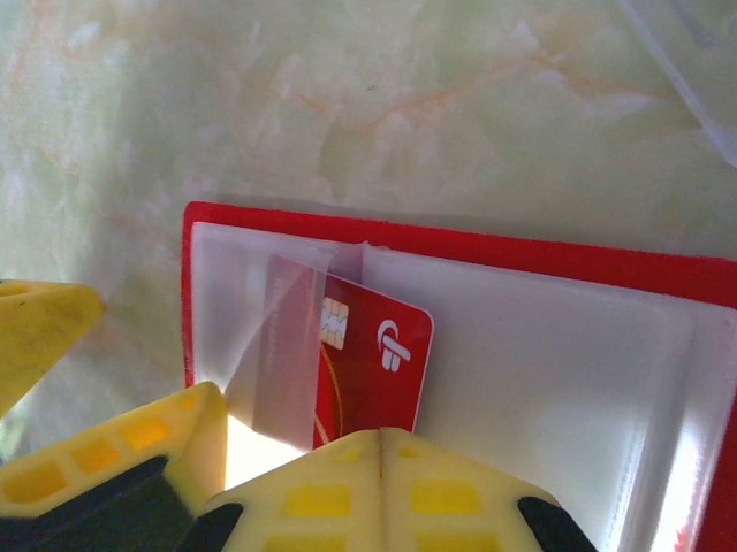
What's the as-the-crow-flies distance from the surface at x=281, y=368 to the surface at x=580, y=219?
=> 0.085 m.
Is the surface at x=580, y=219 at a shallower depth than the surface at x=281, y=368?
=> Yes.
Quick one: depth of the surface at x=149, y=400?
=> 0.184 m.
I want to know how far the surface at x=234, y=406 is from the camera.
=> 0.139 m.
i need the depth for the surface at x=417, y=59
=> 0.103 m.
